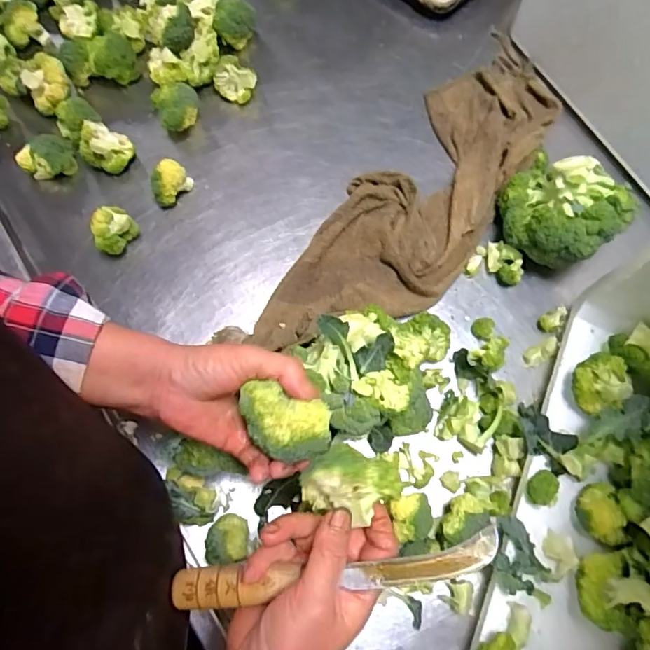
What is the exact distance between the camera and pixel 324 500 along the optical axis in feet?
1.071

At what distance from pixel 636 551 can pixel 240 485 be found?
35.0 cm

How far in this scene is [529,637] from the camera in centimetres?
43.5

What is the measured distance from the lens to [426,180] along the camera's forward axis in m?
0.609

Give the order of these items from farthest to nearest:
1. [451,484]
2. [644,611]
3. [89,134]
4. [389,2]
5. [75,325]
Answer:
1. [389,2]
2. [89,134]
3. [451,484]
4. [644,611]
5. [75,325]

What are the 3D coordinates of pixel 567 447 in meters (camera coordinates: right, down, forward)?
(0.225, 0.114, 0.478)

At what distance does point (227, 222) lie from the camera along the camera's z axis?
58.8 centimetres

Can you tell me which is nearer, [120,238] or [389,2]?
[120,238]

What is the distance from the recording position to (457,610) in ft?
1.505

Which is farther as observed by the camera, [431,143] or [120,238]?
[431,143]

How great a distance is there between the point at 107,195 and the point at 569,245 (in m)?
0.505

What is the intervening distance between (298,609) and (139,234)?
427 millimetres

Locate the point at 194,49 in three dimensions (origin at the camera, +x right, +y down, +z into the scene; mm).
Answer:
(-155, -327, 611)

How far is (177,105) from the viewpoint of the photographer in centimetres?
57.7

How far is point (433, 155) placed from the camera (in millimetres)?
623

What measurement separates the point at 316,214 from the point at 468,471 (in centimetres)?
32.4

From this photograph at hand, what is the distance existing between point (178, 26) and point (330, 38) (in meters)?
0.194

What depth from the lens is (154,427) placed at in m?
0.501

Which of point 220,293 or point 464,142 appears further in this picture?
point 464,142

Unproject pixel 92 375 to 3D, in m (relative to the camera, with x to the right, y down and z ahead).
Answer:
(-0.159, 0.035, 0.352)

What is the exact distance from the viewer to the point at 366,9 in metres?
0.682

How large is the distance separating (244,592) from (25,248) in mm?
457

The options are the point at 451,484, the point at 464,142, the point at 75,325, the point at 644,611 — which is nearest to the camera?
the point at 75,325
